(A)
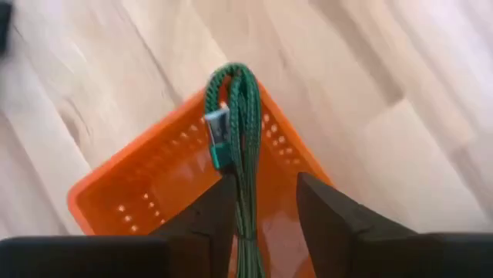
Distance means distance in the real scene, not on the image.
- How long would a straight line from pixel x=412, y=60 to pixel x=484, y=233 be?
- 12.7 centimeters
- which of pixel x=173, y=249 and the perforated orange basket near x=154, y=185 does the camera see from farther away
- the perforated orange basket near x=154, y=185
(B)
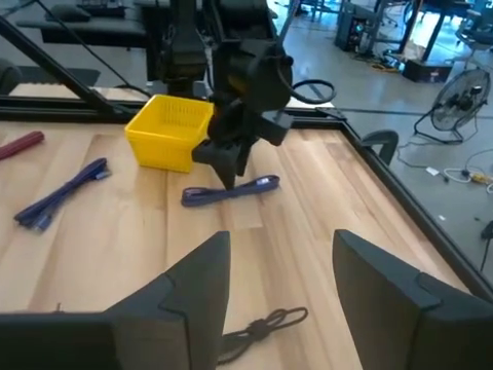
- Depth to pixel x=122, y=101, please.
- 71.1 centimeters
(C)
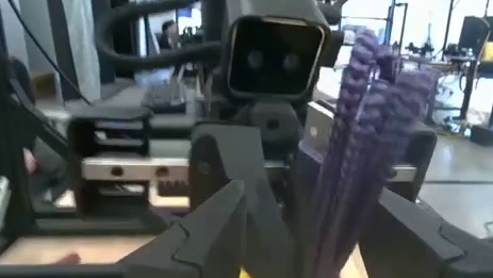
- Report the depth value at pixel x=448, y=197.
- 259.9 centimeters
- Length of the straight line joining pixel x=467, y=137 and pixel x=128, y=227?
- 442.4 centimeters
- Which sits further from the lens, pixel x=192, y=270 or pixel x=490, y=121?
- pixel x=490, y=121
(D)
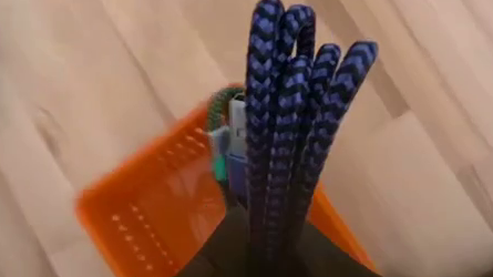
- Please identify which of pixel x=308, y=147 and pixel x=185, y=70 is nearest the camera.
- pixel x=308, y=147
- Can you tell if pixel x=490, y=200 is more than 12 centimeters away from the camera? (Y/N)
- Y
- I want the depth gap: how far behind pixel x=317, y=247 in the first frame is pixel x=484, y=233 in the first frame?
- 8.4 centimeters
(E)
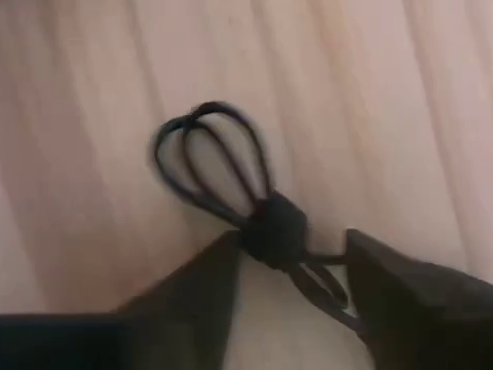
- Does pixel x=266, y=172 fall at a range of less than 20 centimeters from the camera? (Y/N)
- Y
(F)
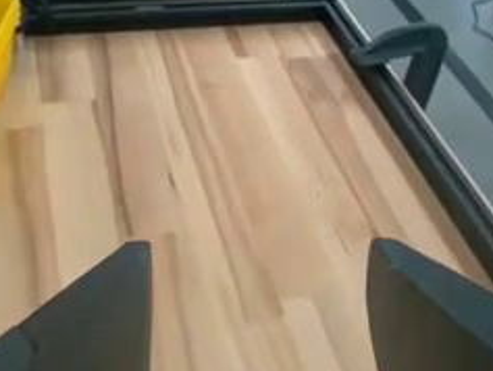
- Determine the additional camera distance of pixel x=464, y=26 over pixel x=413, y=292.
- 235.1 centimeters
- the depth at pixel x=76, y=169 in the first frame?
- 20.1 centimeters
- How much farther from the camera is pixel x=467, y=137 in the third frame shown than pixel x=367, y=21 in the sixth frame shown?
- 158.5 centimeters
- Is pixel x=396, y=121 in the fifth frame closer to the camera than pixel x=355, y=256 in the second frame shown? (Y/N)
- N
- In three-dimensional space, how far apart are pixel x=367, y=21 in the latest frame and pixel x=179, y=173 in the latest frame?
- 200.0 centimeters
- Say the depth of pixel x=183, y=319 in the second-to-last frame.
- 5.4 centimeters
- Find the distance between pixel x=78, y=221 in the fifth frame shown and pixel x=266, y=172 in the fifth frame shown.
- 5.8 centimeters
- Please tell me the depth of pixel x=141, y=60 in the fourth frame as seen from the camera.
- 25.6 centimeters
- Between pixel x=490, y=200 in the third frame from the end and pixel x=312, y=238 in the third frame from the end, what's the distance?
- 21.3 centimeters
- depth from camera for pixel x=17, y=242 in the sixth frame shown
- 45.0 centimeters
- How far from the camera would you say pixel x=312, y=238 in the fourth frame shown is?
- 8.2 centimeters
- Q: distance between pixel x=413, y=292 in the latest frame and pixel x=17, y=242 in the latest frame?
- 40.2 centimeters
